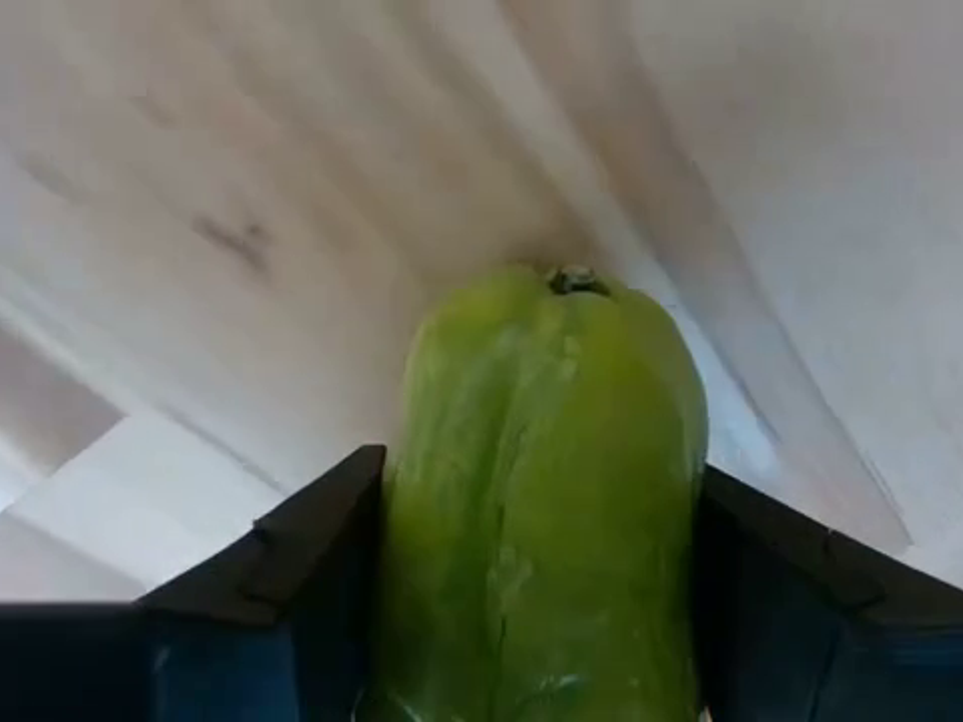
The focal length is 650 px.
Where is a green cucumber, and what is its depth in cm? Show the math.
Pixel: (550, 500)
Edges: (382, 491), (697, 500)
Size in the image = √((697 - 382)² + (500 - 491)²) = 315 px
True size ≈ 4.1 cm
Distance = focal length × true size / size in the image = 650 × 4.1 / 315 = 8.5 cm
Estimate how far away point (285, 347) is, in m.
0.111
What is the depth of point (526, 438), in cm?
7.9
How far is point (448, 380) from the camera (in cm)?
8.4
